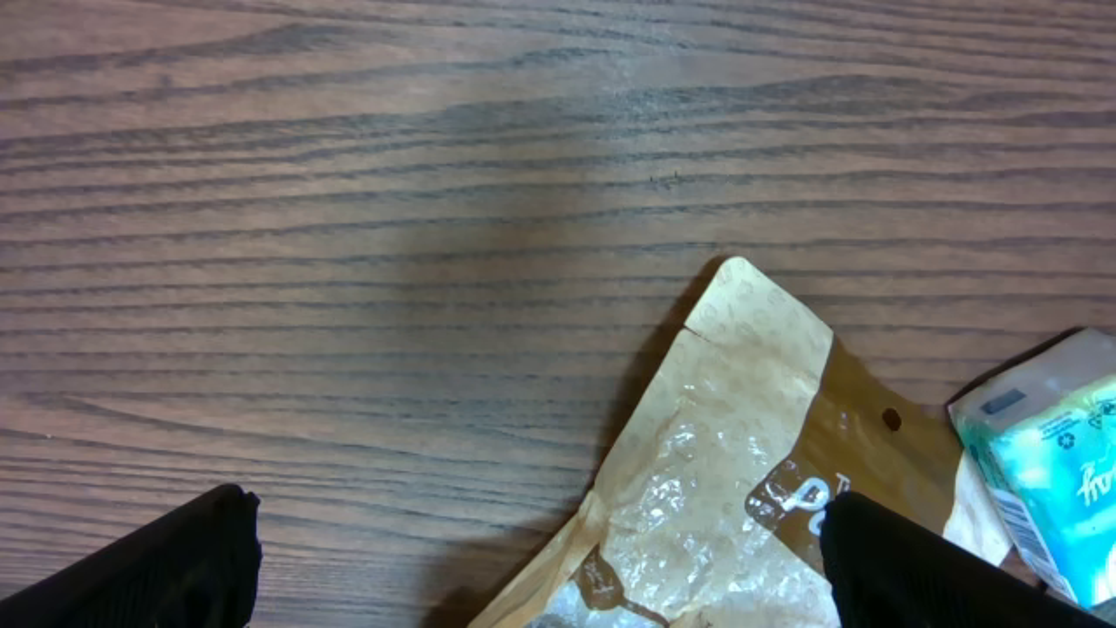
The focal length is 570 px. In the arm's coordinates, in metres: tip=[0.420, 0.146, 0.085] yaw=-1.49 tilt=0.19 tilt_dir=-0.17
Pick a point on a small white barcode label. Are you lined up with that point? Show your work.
Small white barcode label: at (1024, 532)
Where the gripper would land: (541, 352)
Gap right in the picture ≈ 0.158 m
Gap up in the picture ≈ -0.057 m
Picture right, in the arm's axes = (cos(yaw), sin(yaw)) = (cos(-1.49), sin(-1.49)) = (0.081, -0.997)
Picture up, in the arm's axes = (-sin(yaw), cos(yaw)) = (0.997, 0.081)
Move = gap right × picture right + gap up × picture up = 0.158 × (0.081, -0.997) + (-0.057) × (0.997, 0.081) = (-0.044, -0.162) m
Goal = tip + move = (0.420, 0.146) + (-0.044, -0.162) = (0.376, -0.016) m
Length of the move = √((-0.044)² + (-0.162)²) = 0.168 m
Lined up (within 0.02 m)? 0.168 ≥ 0.02, so no
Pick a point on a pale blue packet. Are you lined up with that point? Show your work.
Pale blue packet: at (1033, 417)
Where the gripper would land: (541, 352)
Gap right in the picture ≈ 0.144 m
Gap up in the picture ≈ -0.013 m
Picture right, in the arm's axes = (cos(yaw), sin(yaw)) = (cos(-1.49), sin(-1.49)) = (0.081, -0.997)
Picture up, in the arm's axes = (-sin(yaw), cos(yaw)) = (0.997, 0.081)
Move = gap right × picture right + gap up × picture up = 0.144 × (0.081, -0.997) + (-0.013) × (0.997, 0.081) = (-0.001, -0.145) m
Goal = tip + move = (0.420, 0.146) + (-0.001, -0.145) = (0.419, 0.001) m
Length of the move = √((-0.001)² + (-0.145)²) = 0.145 m
Lined up (within 0.02 m)? 0.145 ≥ 0.02, so no
